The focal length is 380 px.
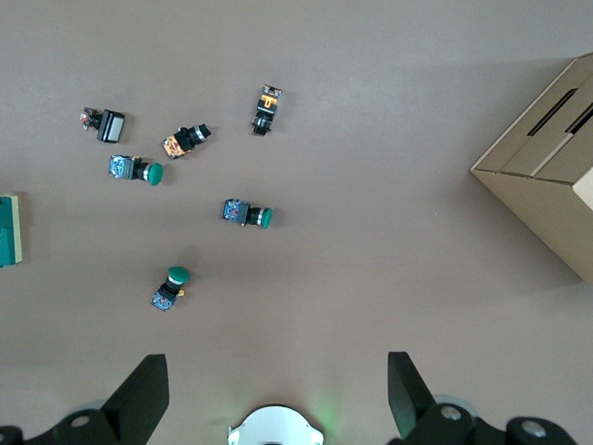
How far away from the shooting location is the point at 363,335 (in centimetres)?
70.8

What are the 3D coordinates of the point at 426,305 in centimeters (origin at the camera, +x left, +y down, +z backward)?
(-24.3, 15.6, -69.4)

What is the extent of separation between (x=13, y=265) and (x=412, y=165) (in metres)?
0.74

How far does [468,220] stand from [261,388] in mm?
504

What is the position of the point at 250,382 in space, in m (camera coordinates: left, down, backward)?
(0.090, 0.313, -0.731)

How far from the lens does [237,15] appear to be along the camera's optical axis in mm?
592

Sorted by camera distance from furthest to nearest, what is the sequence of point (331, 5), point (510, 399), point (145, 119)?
point (510, 399) > point (145, 119) > point (331, 5)

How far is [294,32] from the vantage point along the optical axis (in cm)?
59.7

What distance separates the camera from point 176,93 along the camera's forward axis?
0.62 meters

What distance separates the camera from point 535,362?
71.6cm

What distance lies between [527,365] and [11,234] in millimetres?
976

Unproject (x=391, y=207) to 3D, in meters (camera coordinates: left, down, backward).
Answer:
(-0.168, -0.025, -0.656)

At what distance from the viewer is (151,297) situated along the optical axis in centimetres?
69.6

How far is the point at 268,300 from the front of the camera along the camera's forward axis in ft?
2.28

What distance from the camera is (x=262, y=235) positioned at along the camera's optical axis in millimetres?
668

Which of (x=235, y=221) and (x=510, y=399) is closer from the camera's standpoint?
(x=235, y=221)

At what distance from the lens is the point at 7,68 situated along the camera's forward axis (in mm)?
612

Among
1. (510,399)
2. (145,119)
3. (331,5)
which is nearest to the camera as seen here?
(331,5)

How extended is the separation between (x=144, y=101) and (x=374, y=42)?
1.272 feet

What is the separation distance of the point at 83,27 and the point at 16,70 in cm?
13.3

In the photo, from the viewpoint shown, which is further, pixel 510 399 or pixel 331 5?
pixel 510 399

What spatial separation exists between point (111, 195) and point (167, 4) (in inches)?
12.83

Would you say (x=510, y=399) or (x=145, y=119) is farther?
(x=510, y=399)
